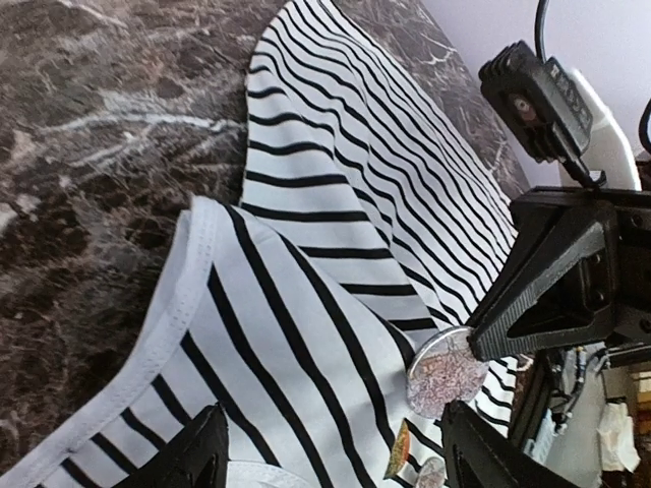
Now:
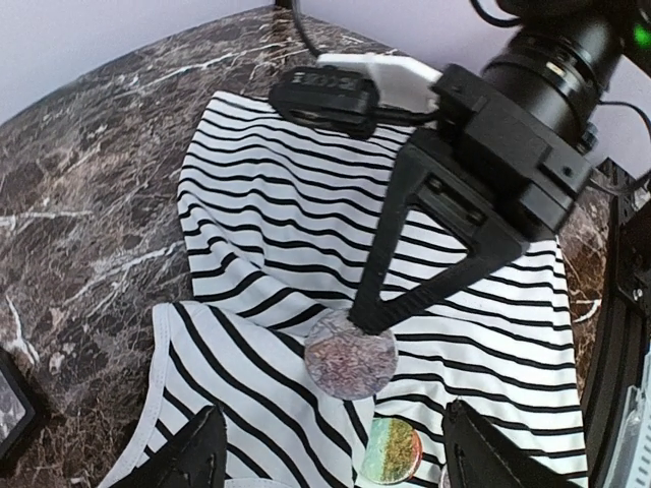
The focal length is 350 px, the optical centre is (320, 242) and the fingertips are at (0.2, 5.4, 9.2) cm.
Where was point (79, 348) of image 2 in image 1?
[45, 209]
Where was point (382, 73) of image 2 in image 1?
[601, 129]
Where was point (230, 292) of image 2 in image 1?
[295, 214]
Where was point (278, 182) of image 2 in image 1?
[355, 116]
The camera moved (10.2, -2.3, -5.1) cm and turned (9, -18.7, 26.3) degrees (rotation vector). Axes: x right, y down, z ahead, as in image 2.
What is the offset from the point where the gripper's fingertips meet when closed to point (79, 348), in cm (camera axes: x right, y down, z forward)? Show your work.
Match in image 1: (45, 209)
Lens distortion: too large to triangulate
Depth ~ 19.4 cm
Right of the camera ~ -16.6 cm
Down from the camera ~ 7.3 cm
Offset = (right, down, depth) - fingertips = (-16.6, 7.3, 19.4) - (0.2, 5.4, 9.2) = (-16.8, 1.9, 10.2) cm
Between the fingers? no
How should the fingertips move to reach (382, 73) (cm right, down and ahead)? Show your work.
Match in image 1: (601, 129)
Lens distortion: too large to triangulate
Depth ~ 14.5 cm
Right of the camera ~ 2.9 cm
Down from the camera ~ -7.7 cm
Offset = (right, down, depth) - fingertips = (2.9, -7.7, 14.5) - (0.2, 5.4, 9.2) = (2.7, -13.1, 5.3) cm
Between the fingers? no
